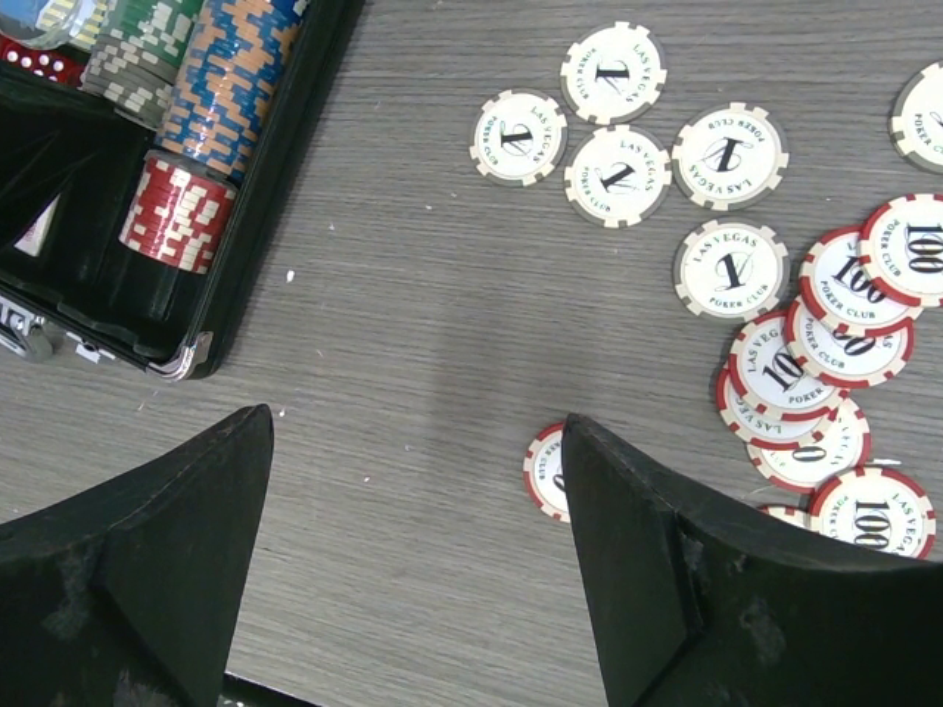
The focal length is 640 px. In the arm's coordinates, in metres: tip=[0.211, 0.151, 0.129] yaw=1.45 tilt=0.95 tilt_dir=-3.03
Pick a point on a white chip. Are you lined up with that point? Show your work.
White chip: pixel (731, 268)
Going straight down, the gripper lands at: (507, 405)
Gap right in the image ~ 0.083 m
Gap up in the image ~ 0.051 m
Image right, in the arm's axes = (cos(yaw), sin(yaw)) = (cos(1.45), sin(1.45)) = (0.121, 0.993)
Image up, in the arm's axes = (-sin(yaw), cos(yaw)) = (-0.993, 0.121)
Move = gap right * image right + gap up * image up = 0.083 * (0.121, 0.993) + 0.051 * (-0.993, 0.121) = (-0.041, 0.089) m
New position = tip + move = (0.211, 0.151) + (-0.041, 0.089) = (0.170, 0.240) m
Distance to move = sqrt((-0.041)**2 + 0.089**2) = 0.098 m
Lined up (within 0.02 m)? 0.098 >= 0.02, so no
